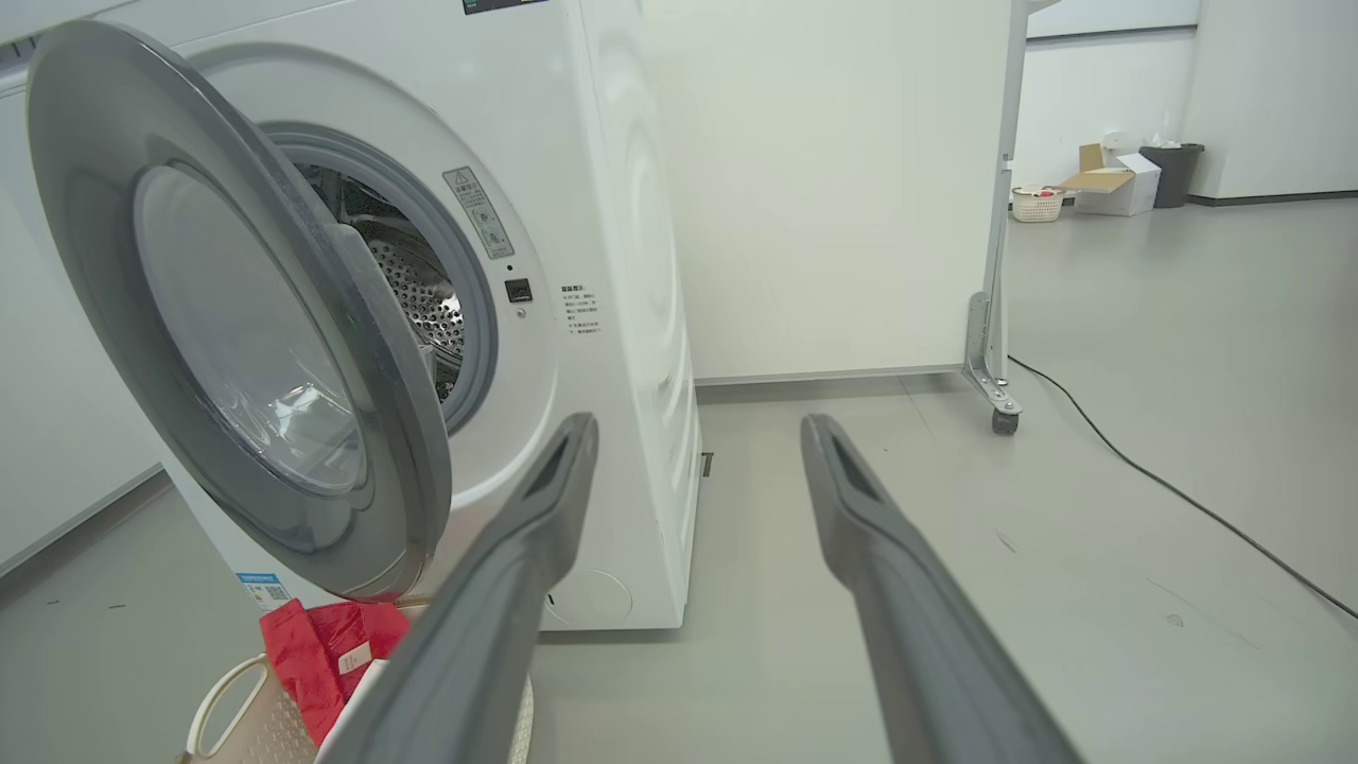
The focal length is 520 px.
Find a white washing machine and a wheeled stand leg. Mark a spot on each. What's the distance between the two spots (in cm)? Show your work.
White washing machine: at (355, 197), depth: about 49.4 cm
Wheeled stand leg: at (978, 375), depth: about 113.6 cm
Offset across the image: about 98.5 cm
Depth offset = 113.6 - 49.4 = 64.2 cm
Straight-line distance = sqrt(offset across the image^2 + depth offset^2) = sqrt(98.5^2 + 64.2^2) = 117.6 cm
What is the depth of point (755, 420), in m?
1.250
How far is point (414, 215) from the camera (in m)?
0.468
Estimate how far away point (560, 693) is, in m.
0.664
